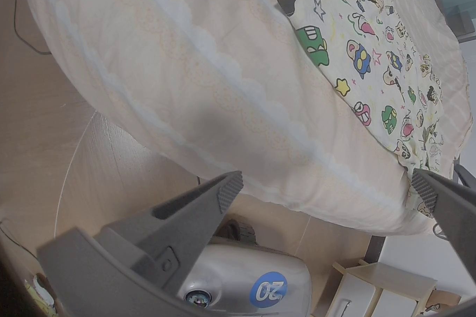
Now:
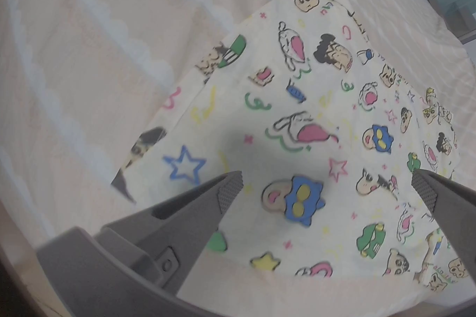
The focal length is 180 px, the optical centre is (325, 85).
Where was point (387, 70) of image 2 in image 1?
[400, 25]
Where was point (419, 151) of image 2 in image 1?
[415, 90]
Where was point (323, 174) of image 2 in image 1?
[370, 54]
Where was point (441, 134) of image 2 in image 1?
[431, 88]
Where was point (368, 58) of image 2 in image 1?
[390, 12]
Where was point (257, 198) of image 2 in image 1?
[345, 43]
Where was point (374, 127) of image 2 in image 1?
[391, 53]
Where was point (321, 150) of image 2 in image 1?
[370, 40]
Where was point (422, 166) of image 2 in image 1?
[417, 101]
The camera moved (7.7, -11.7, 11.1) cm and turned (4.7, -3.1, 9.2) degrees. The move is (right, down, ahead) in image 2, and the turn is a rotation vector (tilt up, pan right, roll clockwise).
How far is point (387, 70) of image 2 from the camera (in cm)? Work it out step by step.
In image 1: (400, 25)
Lens distortion: too large to triangulate
Estimated depth ≈ 31.0 cm
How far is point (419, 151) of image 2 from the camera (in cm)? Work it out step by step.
In image 1: (415, 90)
Lens distortion: too large to triangulate
Estimated depth ≈ 30.7 cm
